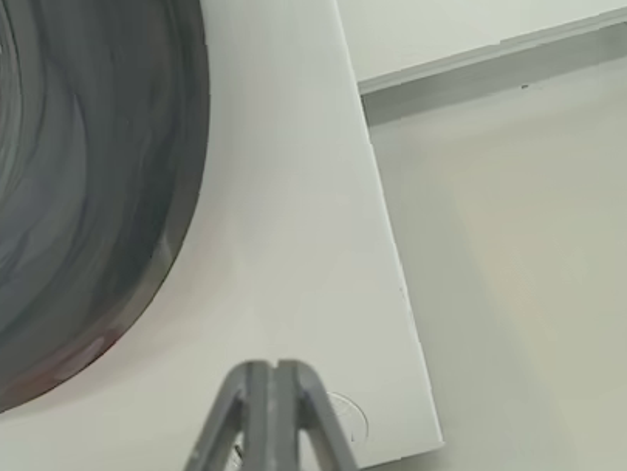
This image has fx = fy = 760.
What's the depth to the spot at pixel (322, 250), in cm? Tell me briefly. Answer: Roughly 49.4 centimeters.
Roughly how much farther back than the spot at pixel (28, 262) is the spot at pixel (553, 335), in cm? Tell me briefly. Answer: 28.8 centimeters, approximately.
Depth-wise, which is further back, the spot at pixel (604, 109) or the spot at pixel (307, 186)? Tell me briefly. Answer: Probably the spot at pixel (604, 109).
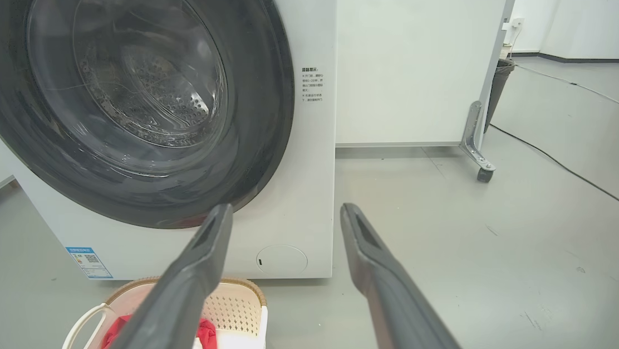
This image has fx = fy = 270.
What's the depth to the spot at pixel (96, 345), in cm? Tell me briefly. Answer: Roughly 38.8 centimeters.
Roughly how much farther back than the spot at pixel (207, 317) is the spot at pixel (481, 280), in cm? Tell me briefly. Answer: 11.9 centimeters, approximately.
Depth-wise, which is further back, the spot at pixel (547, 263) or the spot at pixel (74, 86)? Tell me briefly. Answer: Probably the spot at pixel (547, 263).
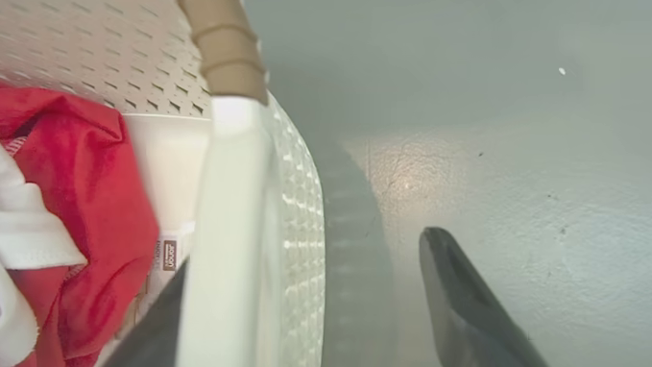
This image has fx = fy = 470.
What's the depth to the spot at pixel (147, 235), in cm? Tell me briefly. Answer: Roughly 22.2 centimeters.
